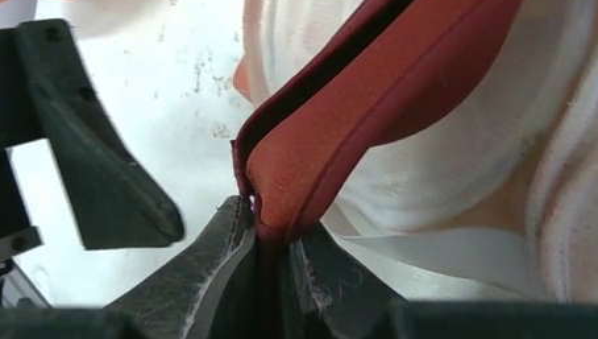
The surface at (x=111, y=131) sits 22.2 centimeters from the camera.
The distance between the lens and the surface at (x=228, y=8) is 39.2 centimeters.
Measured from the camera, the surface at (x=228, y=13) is 39.1 centimeters away.
